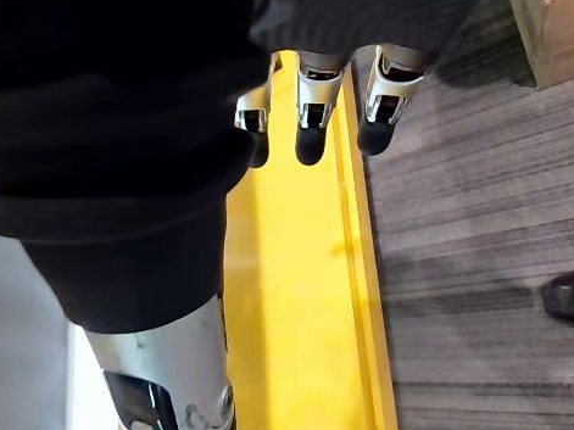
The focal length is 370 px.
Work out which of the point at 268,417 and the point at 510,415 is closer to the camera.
the point at 268,417

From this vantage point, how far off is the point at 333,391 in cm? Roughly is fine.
about 42 cm

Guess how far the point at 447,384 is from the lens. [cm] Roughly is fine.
about 56 cm

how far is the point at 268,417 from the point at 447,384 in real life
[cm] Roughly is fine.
about 29 cm

